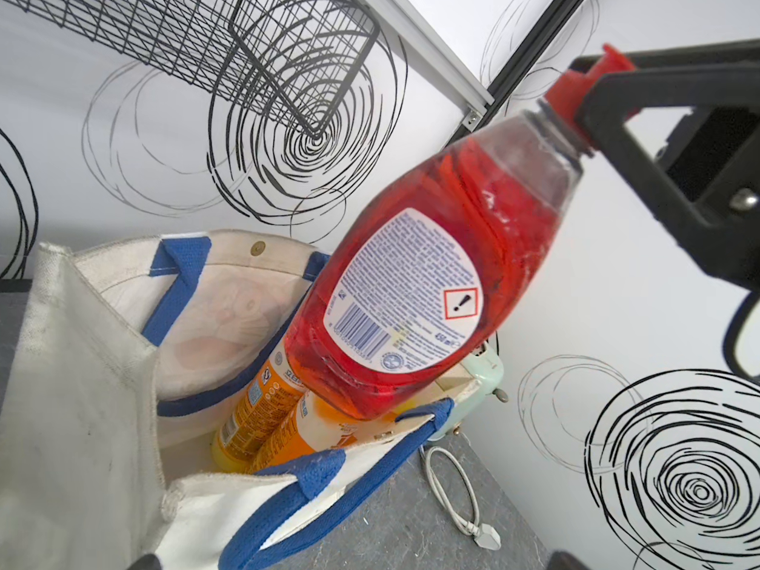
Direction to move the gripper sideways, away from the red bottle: left.
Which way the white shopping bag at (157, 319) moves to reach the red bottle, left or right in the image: right.
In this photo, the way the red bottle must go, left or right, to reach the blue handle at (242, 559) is left.
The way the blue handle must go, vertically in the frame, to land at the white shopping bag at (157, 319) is up.
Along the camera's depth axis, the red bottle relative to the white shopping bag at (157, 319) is closer.
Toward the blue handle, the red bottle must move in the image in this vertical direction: down.
